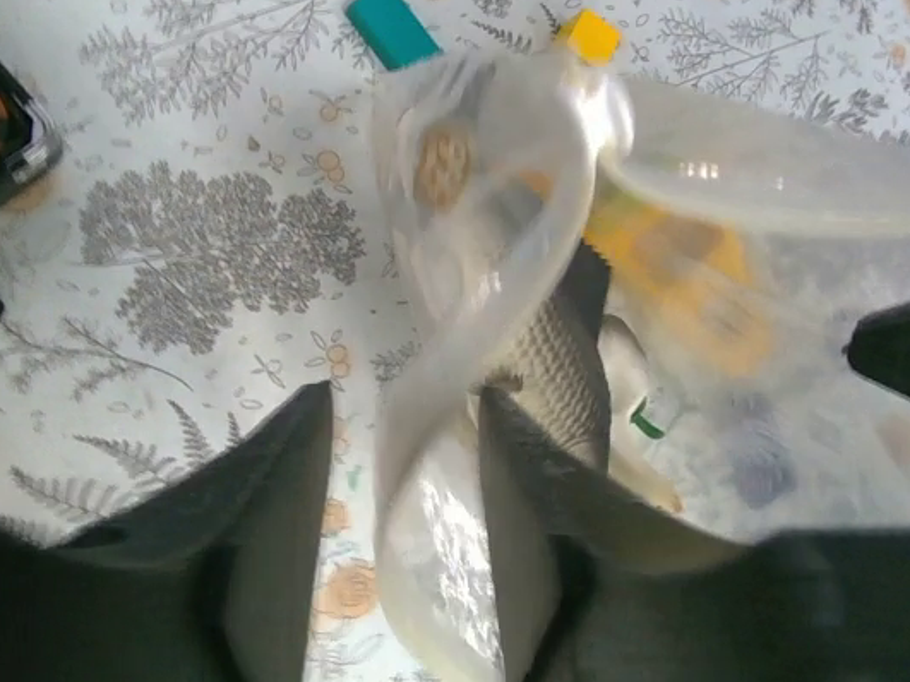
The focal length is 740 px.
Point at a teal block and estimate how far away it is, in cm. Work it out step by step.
Pixel: (389, 24)
Edge pixels: (369, 45), (414, 12)
Size in pixels = √((414 - 369)² + (45 - 12)²) = 56 px
True size ≈ 2.9 cm
Distance from the camera = focal length × true size / size in pixels = 740 × 2.9 / 56 = 38.3 cm
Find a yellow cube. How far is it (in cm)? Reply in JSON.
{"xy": [592, 33], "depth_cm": 38.6}
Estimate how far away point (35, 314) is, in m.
0.326
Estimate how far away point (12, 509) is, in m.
0.322
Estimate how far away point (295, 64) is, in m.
0.364
